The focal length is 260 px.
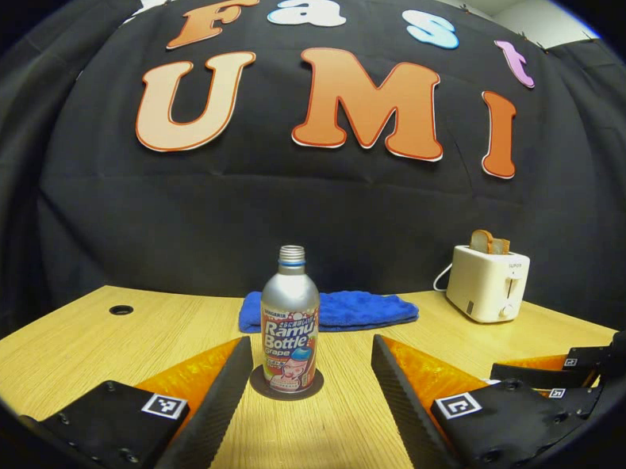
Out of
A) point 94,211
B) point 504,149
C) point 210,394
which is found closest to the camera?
point 210,394

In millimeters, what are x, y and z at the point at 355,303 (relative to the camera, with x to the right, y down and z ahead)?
(84, 157, 484)

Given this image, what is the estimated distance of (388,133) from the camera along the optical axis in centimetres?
51.2

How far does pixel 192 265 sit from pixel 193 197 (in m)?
0.17

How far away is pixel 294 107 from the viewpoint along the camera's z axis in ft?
1.58

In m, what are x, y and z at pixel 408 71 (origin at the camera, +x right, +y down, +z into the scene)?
(0.251, -0.479, 0.496)

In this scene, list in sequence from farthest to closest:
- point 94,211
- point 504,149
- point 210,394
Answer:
point 504,149
point 94,211
point 210,394

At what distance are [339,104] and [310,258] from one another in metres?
0.39

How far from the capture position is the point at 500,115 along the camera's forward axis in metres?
0.53

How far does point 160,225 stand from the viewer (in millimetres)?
481

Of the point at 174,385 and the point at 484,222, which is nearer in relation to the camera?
the point at 174,385

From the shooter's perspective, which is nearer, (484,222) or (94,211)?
(94,211)

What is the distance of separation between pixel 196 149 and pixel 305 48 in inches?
15.63

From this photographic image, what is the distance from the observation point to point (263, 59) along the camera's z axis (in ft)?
1.53

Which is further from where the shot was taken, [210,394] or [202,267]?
[202,267]

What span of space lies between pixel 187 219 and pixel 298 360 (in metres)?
0.40

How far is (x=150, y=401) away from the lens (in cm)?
6.1

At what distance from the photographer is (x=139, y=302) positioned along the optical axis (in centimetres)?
43.6

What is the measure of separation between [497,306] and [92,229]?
3.073 feet

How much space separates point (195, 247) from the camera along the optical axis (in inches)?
19.82

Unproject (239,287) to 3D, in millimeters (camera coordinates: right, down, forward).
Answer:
(-164, 134, 537)

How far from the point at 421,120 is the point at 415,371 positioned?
0.61 metres

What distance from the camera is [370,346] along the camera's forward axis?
13.95 inches
